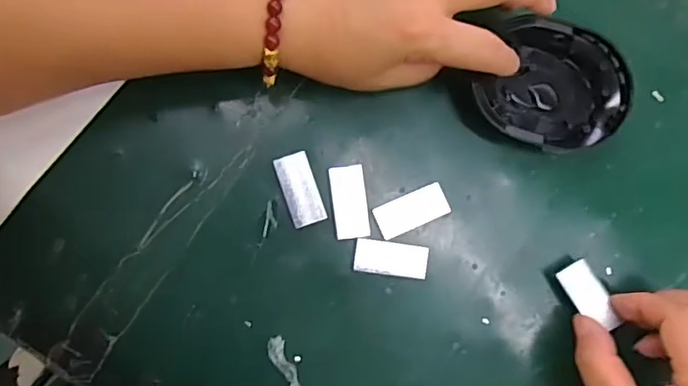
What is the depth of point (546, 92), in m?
0.310
